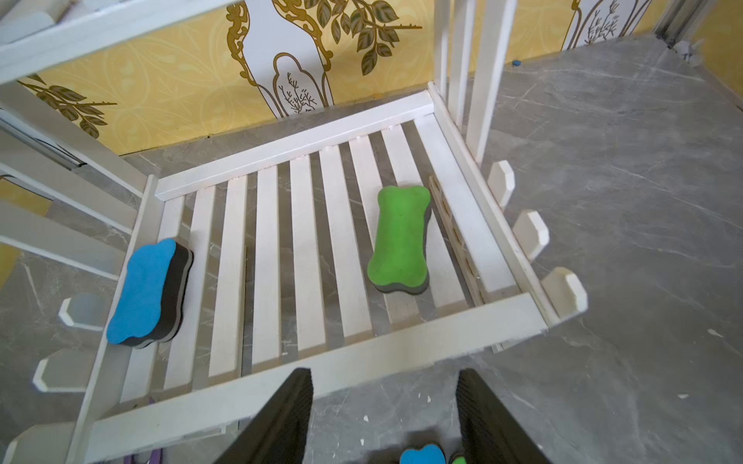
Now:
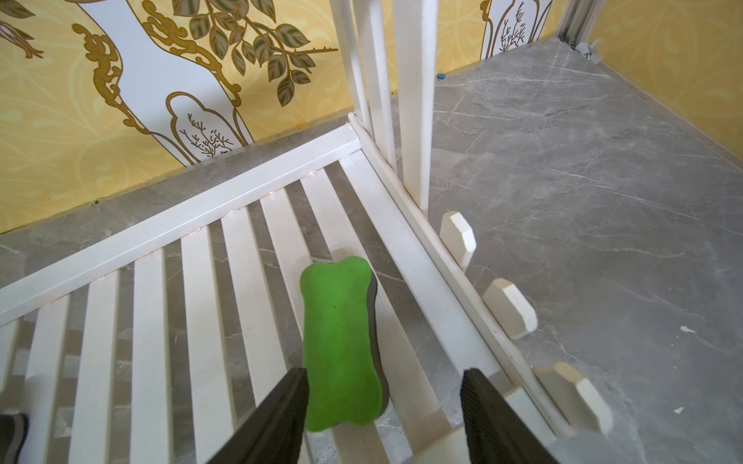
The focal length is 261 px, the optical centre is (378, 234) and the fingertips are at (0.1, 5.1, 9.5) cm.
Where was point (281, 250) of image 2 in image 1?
[362, 180]
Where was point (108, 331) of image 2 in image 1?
[240, 211]
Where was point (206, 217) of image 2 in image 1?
[310, 147]
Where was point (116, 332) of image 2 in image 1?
[245, 213]
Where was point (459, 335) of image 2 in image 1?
[488, 258]
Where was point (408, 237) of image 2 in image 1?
[460, 184]
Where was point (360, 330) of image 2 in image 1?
[417, 232]
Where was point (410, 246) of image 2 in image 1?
[461, 191]
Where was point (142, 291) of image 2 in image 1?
[262, 192]
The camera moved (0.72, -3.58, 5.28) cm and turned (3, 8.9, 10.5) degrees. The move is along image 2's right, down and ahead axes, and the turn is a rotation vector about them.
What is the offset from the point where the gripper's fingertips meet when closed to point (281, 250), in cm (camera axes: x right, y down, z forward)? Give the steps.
Same point in image 1: (362, 180)
Lens distortion: small, but non-square pixels can throw off triangulation
Depth ≈ 17.1 cm
Right of the camera = (x − centre x) × depth ÷ focal length = (281 − 378) × 17.1 ÷ 261 = -6.4 cm
Down from the camera = (y − centre y) × depth ÷ focal length = (250 − 234) × 17.1 ÷ 261 = 1.0 cm
Offset = (right, down, depth) − fingertips = (-6.4, 1.0, 17.1) − (0.1, 5.1, 9.5) = (-6.5, -4.1, 7.6) cm
Between the fingers? no
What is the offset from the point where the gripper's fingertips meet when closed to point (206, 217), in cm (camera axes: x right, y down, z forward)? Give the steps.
Same point in image 1: (310, 147)
Lens distortion: small
Without the rotation = (310, 147) rotated by (-3, -8.9, -10.5) degrees = (252, 175)
Shift in x = 252 − 206 = 46 px
Pixels from centre = 252 − 378 = -126 px
Depth = (focal length × move right − pixels from centre × move ahead) ÷ shift = (261 × 0.72 − (-126) × 5.28) ÷ 46 = (187.92 − (-665.28)) ÷ 46 = 853.2 ÷ 46 = 18.5 cm
Right of the camera = (x − centre x) × depth ÷ focal length = (206 − 378) × 18.5 ÷ 261 = -12.2 cm
Down from the camera = (y − centre y) × depth ÷ focal length = (217 − 234) × 18.5 ÷ 261 = -1.2 cm
Offset = (right, down, depth) − fingertips = (-12.2, -1.2, 18.5) − (0.1, 5.1, 9.5) = (-12.3, -6.3, 9.0) cm
Between the fingers? no
